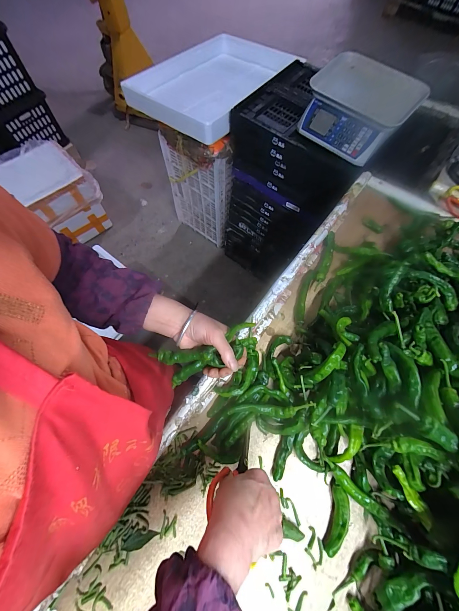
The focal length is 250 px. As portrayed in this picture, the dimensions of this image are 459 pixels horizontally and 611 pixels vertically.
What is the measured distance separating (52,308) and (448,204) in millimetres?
867

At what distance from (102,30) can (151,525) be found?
2904 mm

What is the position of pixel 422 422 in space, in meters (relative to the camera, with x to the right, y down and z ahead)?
(0.234, 0.142, 0.304)

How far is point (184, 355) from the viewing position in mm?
387

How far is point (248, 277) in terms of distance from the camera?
141.9 centimetres

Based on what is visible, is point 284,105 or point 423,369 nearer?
point 423,369

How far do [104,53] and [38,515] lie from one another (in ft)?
9.63

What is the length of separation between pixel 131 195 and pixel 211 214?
72.1 cm

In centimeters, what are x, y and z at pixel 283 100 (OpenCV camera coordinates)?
(18.5, -70.0, 85.3)

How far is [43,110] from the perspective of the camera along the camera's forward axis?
150.4 centimetres

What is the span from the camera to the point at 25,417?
16.0cm

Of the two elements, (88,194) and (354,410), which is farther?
(88,194)

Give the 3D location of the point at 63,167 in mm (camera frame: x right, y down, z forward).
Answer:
(-857, -712, 1289)

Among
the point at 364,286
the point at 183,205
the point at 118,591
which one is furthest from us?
the point at 183,205

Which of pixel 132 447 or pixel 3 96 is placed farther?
pixel 3 96

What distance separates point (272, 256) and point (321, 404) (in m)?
0.90

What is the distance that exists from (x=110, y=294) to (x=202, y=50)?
4.438 feet

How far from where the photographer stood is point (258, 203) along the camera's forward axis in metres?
1.05

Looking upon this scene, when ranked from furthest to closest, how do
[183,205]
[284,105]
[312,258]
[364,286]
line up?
[183,205], [284,105], [312,258], [364,286]

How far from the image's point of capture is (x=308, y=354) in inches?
17.55

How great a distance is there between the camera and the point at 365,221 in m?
0.63

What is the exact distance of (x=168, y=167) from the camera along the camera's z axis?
1.26 meters

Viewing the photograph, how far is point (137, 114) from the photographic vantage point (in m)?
1.98
